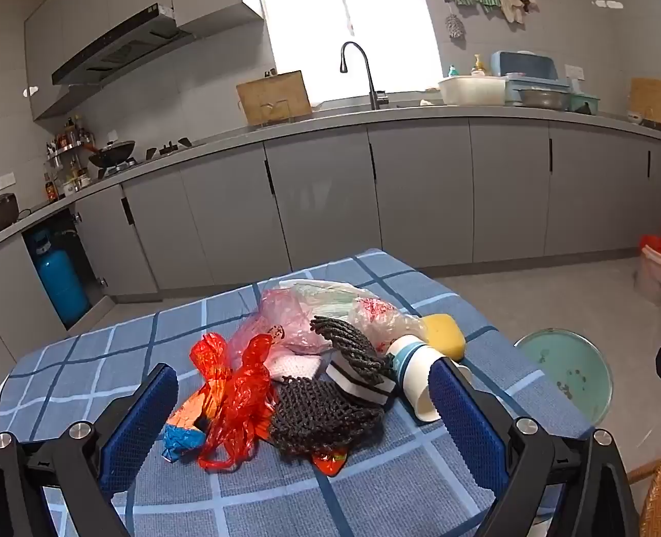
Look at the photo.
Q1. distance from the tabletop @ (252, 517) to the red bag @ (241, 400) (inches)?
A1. It comes to 4.8 inches.

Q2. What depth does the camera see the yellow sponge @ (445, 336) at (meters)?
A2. Depth: 0.362 meters.

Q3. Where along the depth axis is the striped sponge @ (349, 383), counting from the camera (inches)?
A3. Roughly 11.3 inches.

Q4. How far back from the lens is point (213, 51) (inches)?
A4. That's 57.9 inches.

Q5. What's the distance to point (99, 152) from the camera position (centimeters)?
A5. Estimated at 136.1 centimeters.

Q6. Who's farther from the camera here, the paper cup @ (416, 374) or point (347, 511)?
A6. The paper cup @ (416, 374) is farther.

